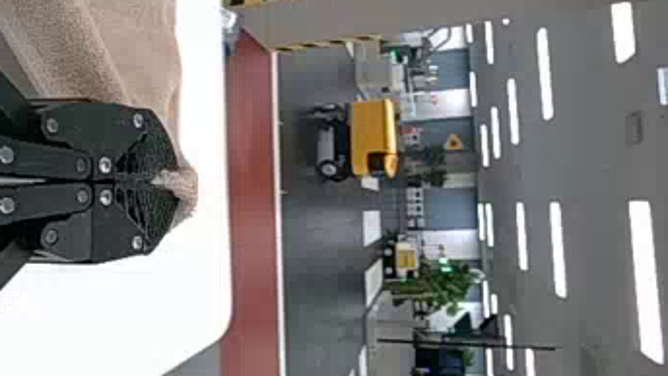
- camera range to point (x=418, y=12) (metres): 2.42
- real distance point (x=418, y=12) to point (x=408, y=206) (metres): 11.84
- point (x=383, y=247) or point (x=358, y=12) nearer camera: point (x=358, y=12)
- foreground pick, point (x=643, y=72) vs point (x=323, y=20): point (x=323, y=20)
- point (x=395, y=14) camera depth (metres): 2.44
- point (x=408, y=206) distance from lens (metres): 13.99
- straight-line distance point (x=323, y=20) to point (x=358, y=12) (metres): 0.22
